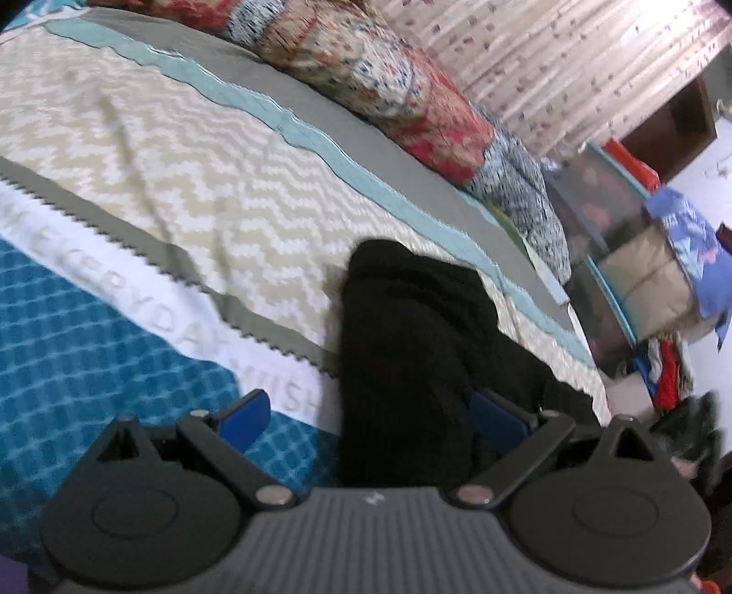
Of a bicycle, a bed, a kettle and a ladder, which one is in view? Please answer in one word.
Bed
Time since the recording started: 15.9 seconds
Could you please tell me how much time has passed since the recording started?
15.9 seconds have passed since the recording started.
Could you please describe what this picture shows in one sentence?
A black gripper is positioned by a crumpled piece of black fabric lying on a bed with a patterned cover, with more fabrics and household items in the background.
Distance, the point seen at <389, 78> to the bedspread seen at <160, 183>? A rough figure will do.
They're about 21 inches apart.
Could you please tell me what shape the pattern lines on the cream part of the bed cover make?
They make a zigzag shape.
Which lies at the greater depth: the point seen at <389, 78> or the bed seen at <137, 160>?
The point seen at <389, 78>.
